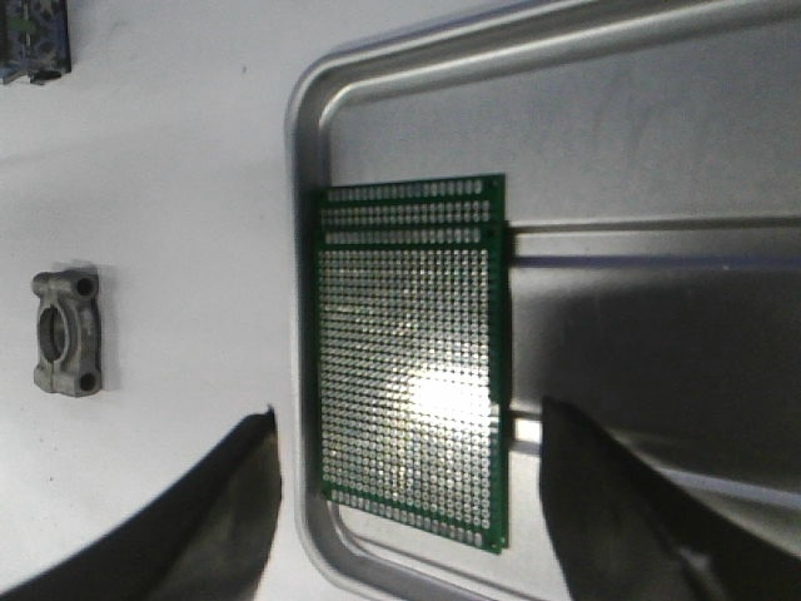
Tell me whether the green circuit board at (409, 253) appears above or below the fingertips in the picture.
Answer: above
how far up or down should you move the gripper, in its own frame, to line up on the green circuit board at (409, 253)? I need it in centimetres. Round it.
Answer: up by 2 centimetres
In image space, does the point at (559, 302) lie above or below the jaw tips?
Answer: above
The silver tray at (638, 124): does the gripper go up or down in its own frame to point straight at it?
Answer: up
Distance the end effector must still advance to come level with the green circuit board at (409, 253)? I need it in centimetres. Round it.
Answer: about 6 centimetres
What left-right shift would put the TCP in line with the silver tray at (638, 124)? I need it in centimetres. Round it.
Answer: right by 5 centimetres
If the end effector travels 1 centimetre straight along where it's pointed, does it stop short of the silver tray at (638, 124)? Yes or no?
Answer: yes
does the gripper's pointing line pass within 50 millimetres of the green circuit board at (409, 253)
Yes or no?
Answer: yes
